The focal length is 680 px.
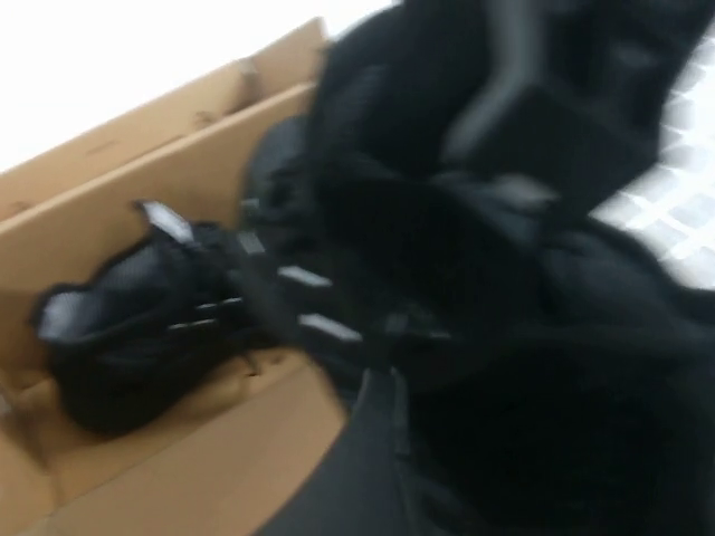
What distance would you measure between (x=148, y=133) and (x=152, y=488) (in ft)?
1.404

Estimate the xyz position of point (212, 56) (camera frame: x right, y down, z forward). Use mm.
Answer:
(-138, -223, 670)

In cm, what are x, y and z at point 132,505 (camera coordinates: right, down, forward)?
(-10.2, 10.3, 31.5)

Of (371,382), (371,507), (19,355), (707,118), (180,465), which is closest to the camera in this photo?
(371,507)

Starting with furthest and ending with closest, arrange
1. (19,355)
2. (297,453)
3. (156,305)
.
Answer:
(19,355) > (156,305) > (297,453)

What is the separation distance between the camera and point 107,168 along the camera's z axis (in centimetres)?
64.4

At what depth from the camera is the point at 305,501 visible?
7.1 centimetres

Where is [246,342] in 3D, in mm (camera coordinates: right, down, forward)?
(-74, 41, 466)

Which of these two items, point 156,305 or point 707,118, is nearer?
point 156,305

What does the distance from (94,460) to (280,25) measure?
18.15 inches

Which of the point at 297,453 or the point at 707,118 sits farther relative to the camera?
the point at 707,118

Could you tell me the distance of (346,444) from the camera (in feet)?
0.276

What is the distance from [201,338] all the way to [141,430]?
8.0 cm

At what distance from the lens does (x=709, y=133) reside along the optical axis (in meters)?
0.581

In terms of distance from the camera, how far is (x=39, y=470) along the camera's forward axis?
1.479 ft

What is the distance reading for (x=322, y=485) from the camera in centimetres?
7.5

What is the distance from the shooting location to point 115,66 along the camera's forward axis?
623 millimetres

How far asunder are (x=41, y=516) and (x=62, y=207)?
19.2 cm

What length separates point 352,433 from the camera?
0.087m

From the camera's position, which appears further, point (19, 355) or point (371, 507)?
point (19, 355)

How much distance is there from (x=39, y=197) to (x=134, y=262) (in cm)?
21.7

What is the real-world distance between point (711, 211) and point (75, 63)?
541mm

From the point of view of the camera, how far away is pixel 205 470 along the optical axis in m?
0.329
